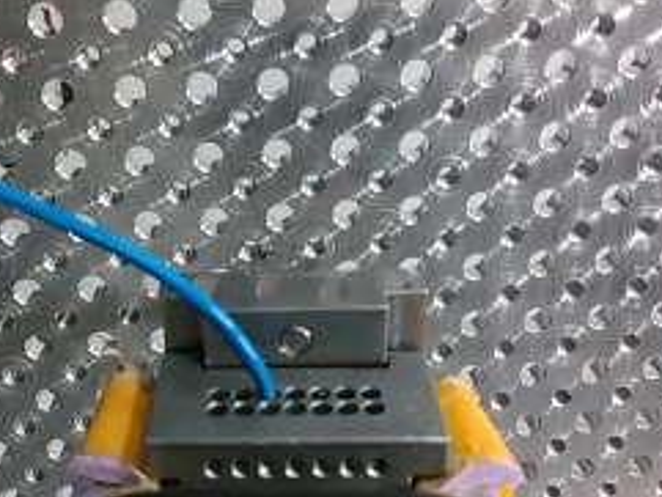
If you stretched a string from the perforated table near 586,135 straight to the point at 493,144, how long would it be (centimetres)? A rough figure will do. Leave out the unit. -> 3
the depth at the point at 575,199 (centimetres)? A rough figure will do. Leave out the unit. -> 26
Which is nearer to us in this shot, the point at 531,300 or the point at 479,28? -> point at 479,28
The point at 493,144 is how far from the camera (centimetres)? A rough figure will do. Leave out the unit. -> 25
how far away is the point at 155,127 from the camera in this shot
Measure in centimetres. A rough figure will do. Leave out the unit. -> 24
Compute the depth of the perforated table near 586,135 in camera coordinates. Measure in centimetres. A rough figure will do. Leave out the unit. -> 25
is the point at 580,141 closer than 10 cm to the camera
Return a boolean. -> false
